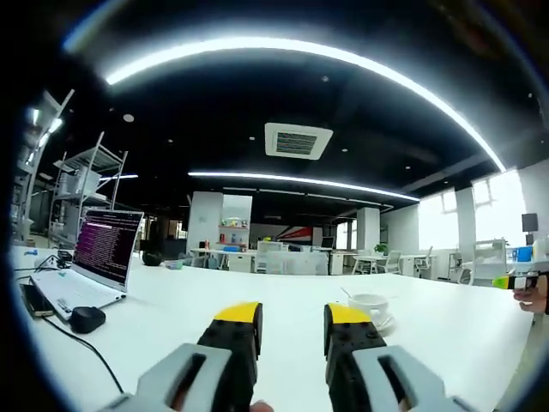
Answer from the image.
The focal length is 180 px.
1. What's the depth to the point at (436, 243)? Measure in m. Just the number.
4.12
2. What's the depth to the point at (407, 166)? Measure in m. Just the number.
3.10
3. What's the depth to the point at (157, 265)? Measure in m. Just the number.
0.86
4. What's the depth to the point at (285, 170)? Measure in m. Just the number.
3.89
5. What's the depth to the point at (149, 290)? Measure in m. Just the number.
0.44
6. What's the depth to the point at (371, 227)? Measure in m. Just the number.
6.00
